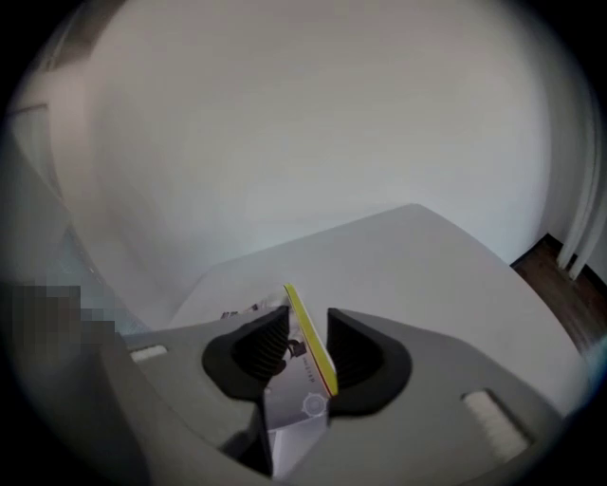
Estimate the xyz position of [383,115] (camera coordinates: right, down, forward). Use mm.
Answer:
(220, -351, 299)

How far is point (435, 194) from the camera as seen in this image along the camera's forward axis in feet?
1.231

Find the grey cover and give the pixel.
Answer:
(290, 380)

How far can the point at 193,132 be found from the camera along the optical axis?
0.327 meters

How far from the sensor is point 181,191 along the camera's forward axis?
0.421 meters

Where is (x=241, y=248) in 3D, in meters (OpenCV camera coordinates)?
(-0.242, 0.032, 0.514)

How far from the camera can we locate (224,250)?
523 mm

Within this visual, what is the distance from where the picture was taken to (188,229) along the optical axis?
0.490 m

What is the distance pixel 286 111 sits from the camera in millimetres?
312

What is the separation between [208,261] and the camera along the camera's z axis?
21.51 inches

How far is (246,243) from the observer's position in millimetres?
506
